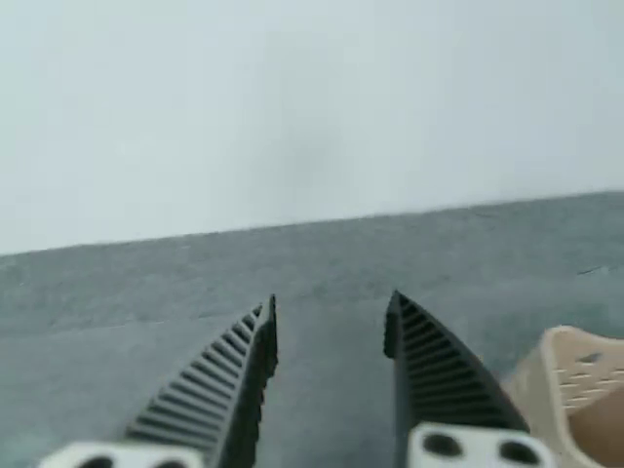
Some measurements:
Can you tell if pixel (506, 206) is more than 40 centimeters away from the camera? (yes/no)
yes
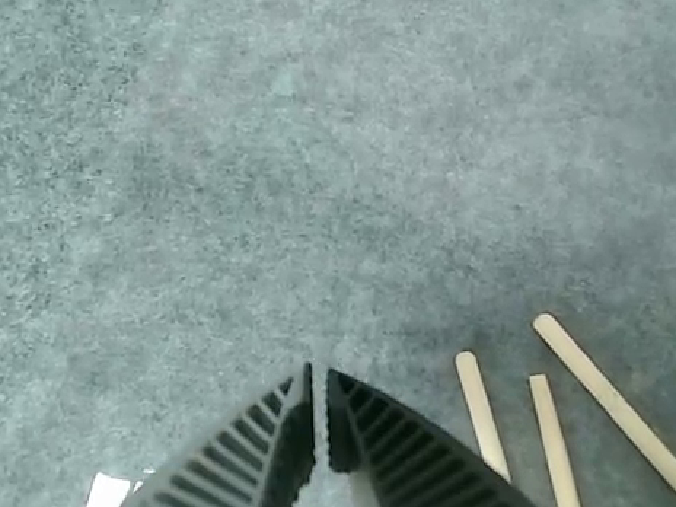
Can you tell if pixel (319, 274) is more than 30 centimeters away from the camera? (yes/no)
no
